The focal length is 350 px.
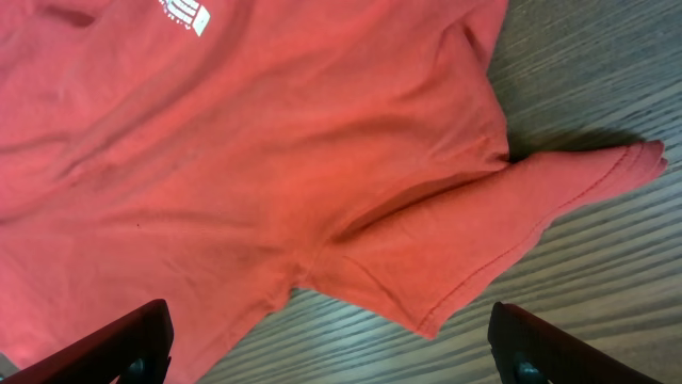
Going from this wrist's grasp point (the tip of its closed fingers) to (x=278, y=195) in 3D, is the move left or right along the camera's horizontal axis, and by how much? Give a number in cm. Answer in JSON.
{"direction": "left", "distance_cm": 4.2}

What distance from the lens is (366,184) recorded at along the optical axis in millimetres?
230

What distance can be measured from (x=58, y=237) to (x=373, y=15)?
344 mm

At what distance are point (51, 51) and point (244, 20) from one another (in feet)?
0.537

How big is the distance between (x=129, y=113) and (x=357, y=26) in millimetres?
183

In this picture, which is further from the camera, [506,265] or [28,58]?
[28,58]

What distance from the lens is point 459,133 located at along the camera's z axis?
20.6cm

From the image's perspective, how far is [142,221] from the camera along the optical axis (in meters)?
0.291

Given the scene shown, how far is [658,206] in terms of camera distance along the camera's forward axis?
19.4 cm

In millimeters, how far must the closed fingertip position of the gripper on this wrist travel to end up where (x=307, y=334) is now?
213

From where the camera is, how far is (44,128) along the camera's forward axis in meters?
0.285

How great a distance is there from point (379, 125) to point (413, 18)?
62 millimetres

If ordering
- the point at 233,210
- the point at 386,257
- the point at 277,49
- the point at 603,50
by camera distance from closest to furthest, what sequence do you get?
the point at 603,50
the point at 277,49
the point at 386,257
the point at 233,210

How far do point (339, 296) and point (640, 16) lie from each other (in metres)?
0.242

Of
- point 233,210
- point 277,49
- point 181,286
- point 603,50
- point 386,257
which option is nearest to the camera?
point 603,50

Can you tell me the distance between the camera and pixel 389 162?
22.2 cm

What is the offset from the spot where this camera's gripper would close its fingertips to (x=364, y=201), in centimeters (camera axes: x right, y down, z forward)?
(1.9, -2.8, 13.9)

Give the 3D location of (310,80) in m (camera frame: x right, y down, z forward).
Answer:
(-0.017, -0.069, 0.217)

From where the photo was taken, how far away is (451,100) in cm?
20.1

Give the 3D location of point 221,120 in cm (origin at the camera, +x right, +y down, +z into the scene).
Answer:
(-8.2, -5.0, 24.2)

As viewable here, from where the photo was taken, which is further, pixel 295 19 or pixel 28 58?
pixel 28 58

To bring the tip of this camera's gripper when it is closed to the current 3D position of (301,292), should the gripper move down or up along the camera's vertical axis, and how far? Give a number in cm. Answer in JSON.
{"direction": "down", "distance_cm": 4.7}

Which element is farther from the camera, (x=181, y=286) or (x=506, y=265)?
(x=181, y=286)

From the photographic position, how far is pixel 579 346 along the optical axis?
68mm

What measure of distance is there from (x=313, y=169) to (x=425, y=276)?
107mm

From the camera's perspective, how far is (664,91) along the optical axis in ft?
0.577

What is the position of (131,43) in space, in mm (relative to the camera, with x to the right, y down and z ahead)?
(-145, -104, 240)
